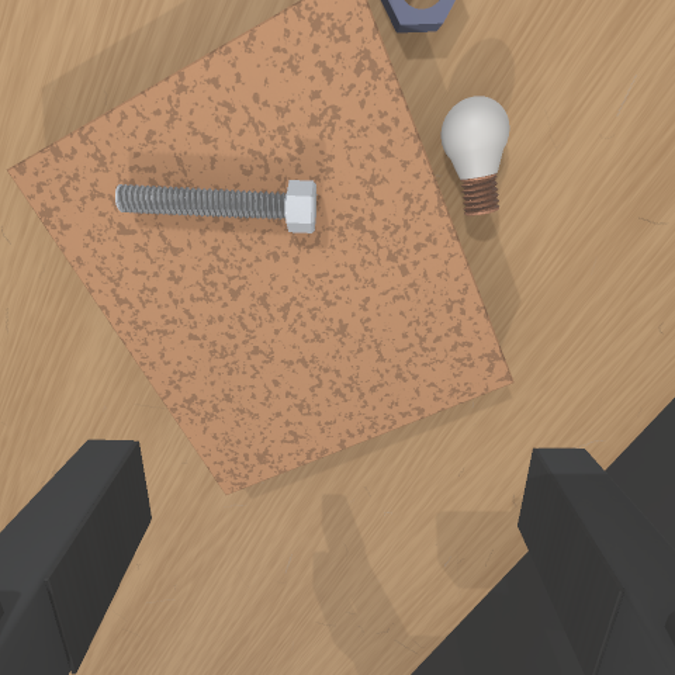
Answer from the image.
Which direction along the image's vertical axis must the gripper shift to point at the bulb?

Up

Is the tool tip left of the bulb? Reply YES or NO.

YES

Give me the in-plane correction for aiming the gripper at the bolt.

3.9 cm to the left, then 4.1 cm up

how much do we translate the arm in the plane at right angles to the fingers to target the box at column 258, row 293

3.1 cm to the left, then 0.5 cm up

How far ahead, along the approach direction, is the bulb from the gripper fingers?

Approx. 11.2 cm

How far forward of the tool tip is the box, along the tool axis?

Approx. 10.8 cm

